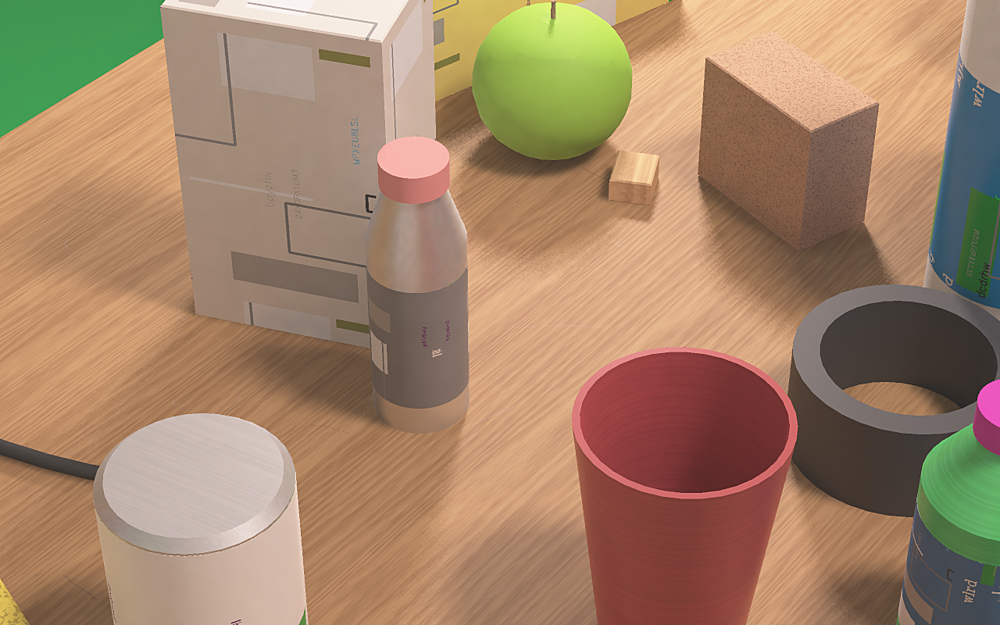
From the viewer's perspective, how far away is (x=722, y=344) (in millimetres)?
1037

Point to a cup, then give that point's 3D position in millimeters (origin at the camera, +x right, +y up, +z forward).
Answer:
[680,448], at (72, -54, 886)

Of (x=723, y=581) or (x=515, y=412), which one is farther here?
(x=515, y=412)

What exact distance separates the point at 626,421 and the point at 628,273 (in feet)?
0.707

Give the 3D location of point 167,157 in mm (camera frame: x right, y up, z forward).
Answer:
(-173, 81, 1153)

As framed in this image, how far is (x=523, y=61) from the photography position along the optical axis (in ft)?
3.616

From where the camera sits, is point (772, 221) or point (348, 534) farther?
point (772, 221)

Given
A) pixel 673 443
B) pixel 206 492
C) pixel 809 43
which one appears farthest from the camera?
pixel 809 43

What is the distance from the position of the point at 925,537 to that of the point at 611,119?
0.352m

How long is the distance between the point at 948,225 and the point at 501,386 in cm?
21.3

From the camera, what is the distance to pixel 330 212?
3.244 ft

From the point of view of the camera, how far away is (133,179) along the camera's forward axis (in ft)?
3.735

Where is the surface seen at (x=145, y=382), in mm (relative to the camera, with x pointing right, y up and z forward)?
(-162, -32, 1017)

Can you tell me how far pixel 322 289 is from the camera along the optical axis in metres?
1.019

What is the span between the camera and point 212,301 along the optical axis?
1045 mm

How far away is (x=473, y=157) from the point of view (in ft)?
3.782

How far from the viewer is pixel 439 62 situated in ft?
3.864

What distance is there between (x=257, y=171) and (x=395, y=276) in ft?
0.312
